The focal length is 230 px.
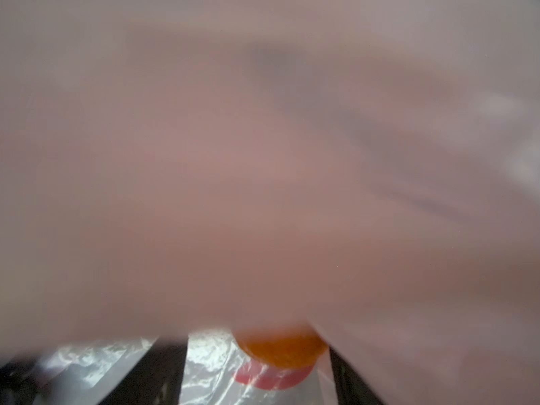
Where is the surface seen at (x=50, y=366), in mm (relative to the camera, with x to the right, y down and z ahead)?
(-117, 82, 115)

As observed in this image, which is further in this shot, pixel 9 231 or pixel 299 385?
pixel 299 385

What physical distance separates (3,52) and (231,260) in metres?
0.160

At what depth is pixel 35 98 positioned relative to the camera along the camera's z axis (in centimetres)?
11.6

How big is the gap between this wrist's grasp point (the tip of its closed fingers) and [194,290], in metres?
0.055

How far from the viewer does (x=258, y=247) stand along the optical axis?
141 millimetres

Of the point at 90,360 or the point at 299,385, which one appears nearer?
the point at 90,360

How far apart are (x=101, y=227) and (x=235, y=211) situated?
7.4cm

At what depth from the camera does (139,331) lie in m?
0.125

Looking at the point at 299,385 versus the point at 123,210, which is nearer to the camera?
the point at 123,210

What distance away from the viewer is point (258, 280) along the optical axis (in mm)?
141

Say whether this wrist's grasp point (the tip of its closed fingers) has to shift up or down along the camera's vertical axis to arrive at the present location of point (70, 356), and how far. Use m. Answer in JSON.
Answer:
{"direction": "down", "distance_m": 0.027}

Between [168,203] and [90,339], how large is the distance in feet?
0.263

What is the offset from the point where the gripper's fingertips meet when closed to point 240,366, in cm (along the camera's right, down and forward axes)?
(-1.3, 4.3, 4.4)

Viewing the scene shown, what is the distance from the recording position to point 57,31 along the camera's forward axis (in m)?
0.119

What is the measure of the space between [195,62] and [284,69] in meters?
0.056

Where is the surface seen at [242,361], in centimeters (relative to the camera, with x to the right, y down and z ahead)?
(-1.7, 9.1, 13.8)

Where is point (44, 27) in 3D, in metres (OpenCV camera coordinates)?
(-0.122, -0.089, 0.117)

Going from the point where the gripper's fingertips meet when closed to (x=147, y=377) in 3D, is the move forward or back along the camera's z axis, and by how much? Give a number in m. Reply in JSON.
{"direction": "back", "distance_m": 0.031}

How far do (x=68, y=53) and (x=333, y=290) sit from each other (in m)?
0.204

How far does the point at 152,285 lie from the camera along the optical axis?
0.127 meters

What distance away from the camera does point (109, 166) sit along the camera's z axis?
0.123m

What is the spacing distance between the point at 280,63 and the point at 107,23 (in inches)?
4.00

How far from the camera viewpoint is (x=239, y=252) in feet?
0.454

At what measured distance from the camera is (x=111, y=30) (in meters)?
0.125
